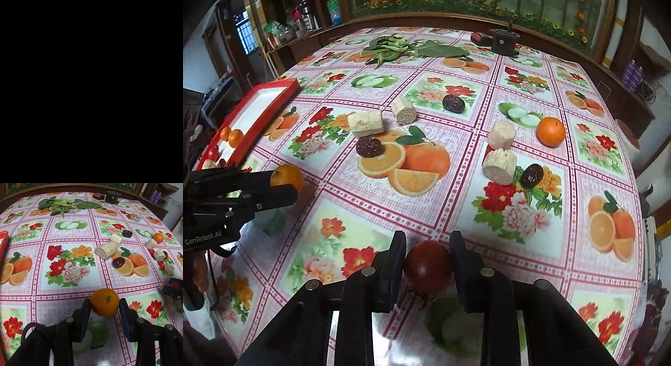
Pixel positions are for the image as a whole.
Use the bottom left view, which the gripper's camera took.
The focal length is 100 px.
Where along the depth axis is the table seen at 73,283, counting from the camera?
Answer:
150 mm
Before I do anything, I need to know how wide the orange seen at 105,302 is.
Answer:
33 mm
Depth of the orange seen at 105,302 from the viewer?
Answer:
104 mm
